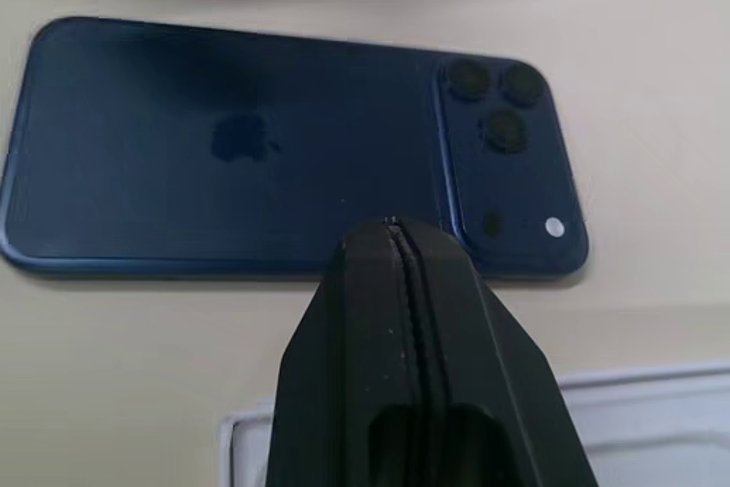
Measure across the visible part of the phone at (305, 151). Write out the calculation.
Real size: about 15.8 cm
Edge pixels: (9, 145), (567, 158)
Size in pixels = sqrt((567 - 9)^2 + (158 - 145)^2) = 558 px
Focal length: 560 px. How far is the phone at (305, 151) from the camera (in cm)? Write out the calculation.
Depth = focal length * real size / size in pixels = 560 * 15.8 / 558 = 15.9 cm
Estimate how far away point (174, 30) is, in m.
0.161
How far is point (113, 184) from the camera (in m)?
0.142
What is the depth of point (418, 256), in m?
0.075
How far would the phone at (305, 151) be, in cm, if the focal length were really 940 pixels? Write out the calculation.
Depth = focal length * real size / size in pixels = 940 * 15.8 / 558 = 26.6 cm
